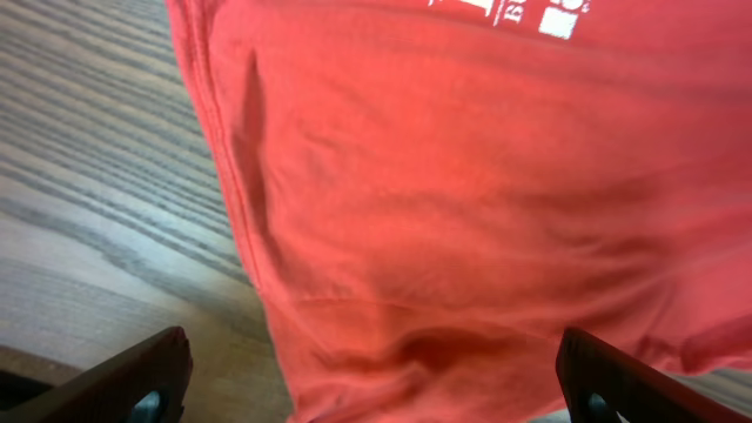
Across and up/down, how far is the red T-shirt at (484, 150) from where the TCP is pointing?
It needs 2.1 in to the right and 0.6 in up.
